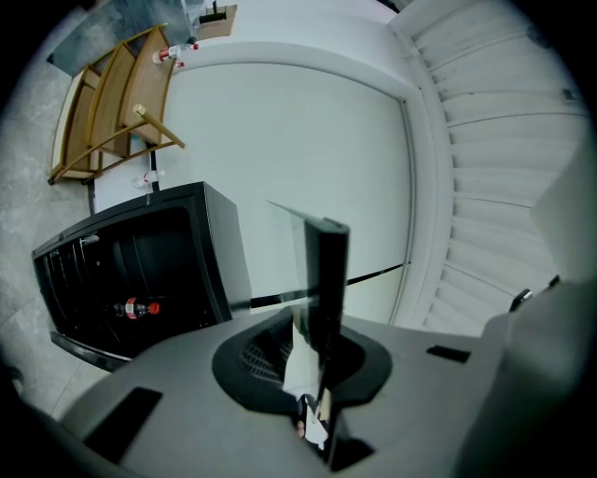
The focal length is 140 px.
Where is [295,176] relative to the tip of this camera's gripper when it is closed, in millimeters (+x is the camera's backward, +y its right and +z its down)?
(-757, -25, -457)

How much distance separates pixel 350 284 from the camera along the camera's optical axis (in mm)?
1207

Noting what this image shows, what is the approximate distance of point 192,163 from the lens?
66.8cm

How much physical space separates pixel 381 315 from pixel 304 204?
164.4 cm

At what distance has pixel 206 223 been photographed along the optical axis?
211 mm

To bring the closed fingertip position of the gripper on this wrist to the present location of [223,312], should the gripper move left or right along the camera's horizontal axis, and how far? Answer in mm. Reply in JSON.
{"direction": "left", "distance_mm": 153}

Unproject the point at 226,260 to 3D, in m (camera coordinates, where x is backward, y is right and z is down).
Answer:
(-0.284, -0.156, 0.045)

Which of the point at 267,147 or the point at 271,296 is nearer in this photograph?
the point at 267,147

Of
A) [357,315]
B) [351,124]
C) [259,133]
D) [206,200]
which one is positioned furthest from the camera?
[357,315]

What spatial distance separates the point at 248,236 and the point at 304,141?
28.75 inches

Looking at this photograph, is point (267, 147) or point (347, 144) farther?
point (347, 144)

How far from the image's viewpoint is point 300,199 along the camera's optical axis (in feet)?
2.994

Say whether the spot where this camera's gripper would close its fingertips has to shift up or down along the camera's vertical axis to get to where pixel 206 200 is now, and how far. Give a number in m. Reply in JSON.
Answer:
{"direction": "up", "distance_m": 0.118}

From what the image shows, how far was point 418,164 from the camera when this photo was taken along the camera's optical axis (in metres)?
1.061

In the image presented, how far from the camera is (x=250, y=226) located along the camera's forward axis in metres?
0.872

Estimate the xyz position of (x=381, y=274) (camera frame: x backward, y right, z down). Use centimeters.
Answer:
(-129.8, 86.2, 35.9)

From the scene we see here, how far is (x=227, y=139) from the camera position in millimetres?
691

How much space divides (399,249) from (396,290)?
55.4 cm

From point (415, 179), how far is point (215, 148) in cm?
175.4

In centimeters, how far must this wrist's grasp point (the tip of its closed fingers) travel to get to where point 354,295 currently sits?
135.8

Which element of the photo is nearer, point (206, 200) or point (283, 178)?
point (206, 200)

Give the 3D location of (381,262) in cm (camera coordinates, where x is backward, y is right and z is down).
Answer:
(-127.0, 83.6, 23.6)

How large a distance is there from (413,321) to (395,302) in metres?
0.424

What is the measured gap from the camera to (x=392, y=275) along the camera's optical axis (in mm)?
1353

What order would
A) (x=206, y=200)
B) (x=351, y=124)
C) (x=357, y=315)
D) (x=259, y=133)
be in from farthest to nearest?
(x=357, y=315), (x=351, y=124), (x=259, y=133), (x=206, y=200)

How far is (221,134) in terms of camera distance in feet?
2.207

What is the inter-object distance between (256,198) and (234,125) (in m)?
0.487
